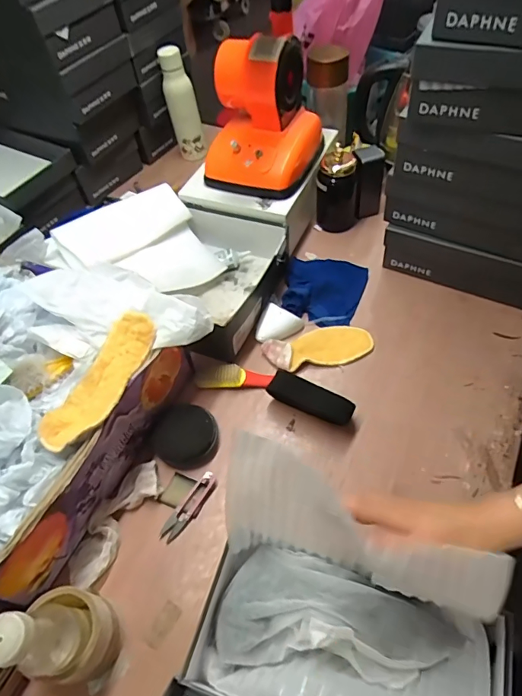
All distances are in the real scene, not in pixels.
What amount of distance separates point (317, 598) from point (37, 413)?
40.8 cm

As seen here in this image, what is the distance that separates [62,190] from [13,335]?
54.2 cm

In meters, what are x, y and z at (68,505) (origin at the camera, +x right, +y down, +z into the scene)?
(-0.233, 0.190, 0.545)

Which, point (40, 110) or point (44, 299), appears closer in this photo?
point (44, 299)

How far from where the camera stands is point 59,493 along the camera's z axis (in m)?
0.507

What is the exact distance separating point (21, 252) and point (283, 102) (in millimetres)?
512

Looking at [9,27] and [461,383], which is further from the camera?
[9,27]

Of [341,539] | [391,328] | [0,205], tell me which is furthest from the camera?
[0,205]

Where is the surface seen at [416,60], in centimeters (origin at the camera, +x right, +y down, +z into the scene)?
(18.7, -34.6, 55.0)

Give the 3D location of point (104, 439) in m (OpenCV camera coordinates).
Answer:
(-0.195, 0.114, 0.565)

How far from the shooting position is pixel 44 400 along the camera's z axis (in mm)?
591

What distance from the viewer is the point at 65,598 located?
1.619 ft

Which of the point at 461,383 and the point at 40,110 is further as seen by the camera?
the point at 40,110

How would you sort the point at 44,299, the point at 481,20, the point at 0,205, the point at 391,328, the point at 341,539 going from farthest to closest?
the point at 0,205, the point at 391,328, the point at 44,299, the point at 481,20, the point at 341,539

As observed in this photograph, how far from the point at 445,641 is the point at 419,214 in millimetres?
590

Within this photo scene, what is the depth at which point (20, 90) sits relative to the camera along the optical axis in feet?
2.964

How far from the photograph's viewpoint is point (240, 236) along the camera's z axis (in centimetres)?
86.8

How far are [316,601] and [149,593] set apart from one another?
223 millimetres

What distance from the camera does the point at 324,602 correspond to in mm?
459

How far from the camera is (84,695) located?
0.508 m

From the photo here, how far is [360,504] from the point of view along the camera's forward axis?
0.415 meters

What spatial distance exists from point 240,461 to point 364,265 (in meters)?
0.551

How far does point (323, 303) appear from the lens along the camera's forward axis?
790mm
